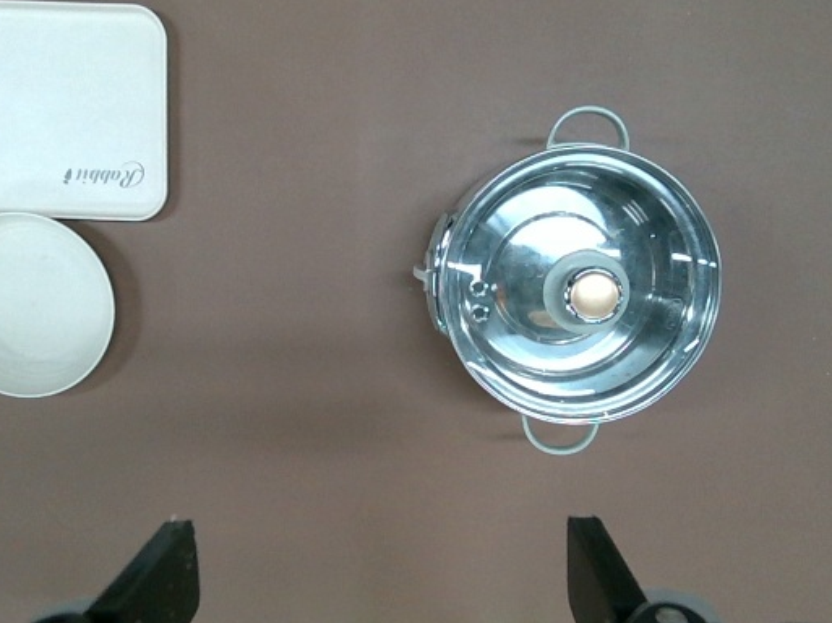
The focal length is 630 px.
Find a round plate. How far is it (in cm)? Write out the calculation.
Location: (21, 294)
Edges: (21, 213), (21, 396)
Size in the image = 396 - 213 = 183 px
Physical size ≈ 19.8 cm
Depth = focal length × physical size / size in the image = 630 × 19.8 / 183 = 68.2 cm
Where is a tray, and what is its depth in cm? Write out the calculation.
Location: (36, 99)
Edges: (30, 212), (37, 2)
Size in the image = √((37 - 30)² + (212 - 2)²) = 210 px
Physical size ≈ 21.7 cm
Depth = focal length × physical size / size in the image = 630 × 21.7 / 210 = 65.1 cm
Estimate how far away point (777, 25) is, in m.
0.636
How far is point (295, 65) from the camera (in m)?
0.651
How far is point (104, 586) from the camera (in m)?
0.714
